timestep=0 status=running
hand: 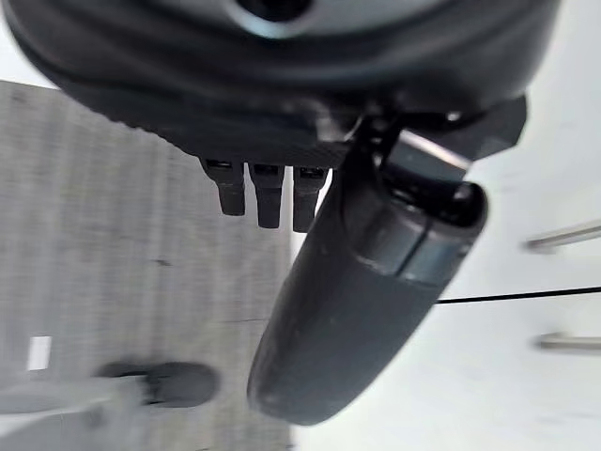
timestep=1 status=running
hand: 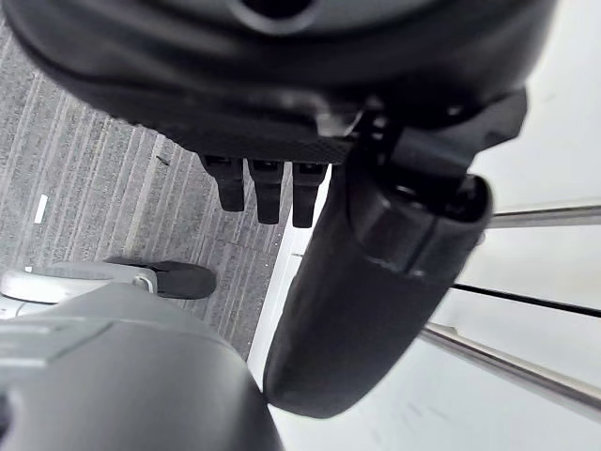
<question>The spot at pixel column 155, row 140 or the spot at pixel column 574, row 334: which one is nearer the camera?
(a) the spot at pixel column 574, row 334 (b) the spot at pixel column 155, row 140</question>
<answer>(a)</answer>
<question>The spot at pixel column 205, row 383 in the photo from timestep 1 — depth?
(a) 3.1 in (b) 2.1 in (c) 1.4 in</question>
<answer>(a)</answer>
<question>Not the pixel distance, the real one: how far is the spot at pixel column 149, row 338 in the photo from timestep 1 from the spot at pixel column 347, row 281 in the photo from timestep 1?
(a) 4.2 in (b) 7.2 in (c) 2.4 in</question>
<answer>(c)</answer>
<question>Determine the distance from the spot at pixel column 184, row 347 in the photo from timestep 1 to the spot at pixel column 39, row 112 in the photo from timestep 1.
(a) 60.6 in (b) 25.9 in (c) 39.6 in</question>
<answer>(b)</answer>
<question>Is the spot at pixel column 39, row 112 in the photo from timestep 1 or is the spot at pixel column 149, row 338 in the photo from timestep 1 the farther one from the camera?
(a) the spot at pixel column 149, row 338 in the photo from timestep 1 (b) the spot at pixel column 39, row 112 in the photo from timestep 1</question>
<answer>(b)</answer>
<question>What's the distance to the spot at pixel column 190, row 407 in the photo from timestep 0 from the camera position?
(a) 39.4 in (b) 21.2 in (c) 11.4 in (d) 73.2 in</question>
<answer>(b)</answer>
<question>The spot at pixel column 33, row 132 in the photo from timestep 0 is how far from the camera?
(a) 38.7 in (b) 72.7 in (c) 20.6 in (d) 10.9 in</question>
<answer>(c)</answer>
